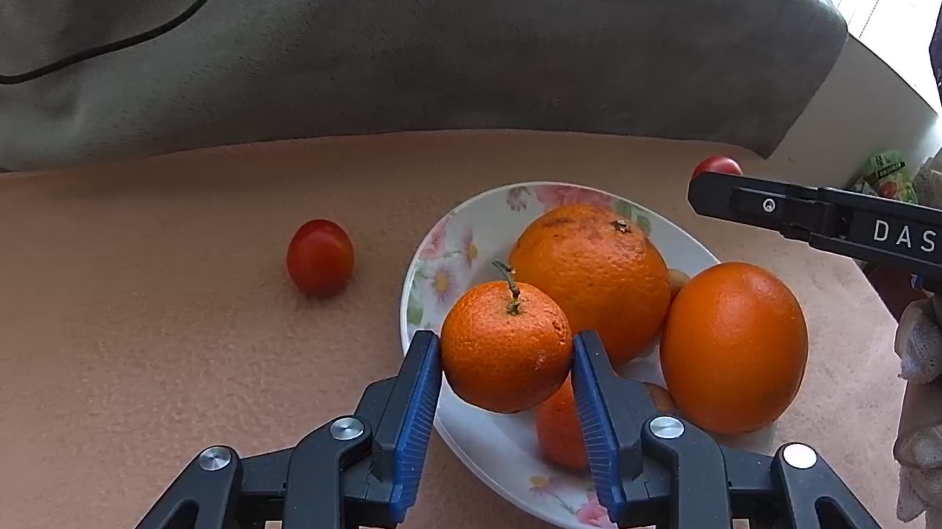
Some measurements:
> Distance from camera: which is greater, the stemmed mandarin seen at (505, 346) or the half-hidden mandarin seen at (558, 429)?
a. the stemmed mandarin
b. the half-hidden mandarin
b
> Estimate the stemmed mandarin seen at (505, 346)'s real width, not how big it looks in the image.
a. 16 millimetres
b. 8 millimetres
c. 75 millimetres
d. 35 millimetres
d
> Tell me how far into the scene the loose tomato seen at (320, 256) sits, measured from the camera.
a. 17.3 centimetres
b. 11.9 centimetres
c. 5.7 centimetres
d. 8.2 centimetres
a
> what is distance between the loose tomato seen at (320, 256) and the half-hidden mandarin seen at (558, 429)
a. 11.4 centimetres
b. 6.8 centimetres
a
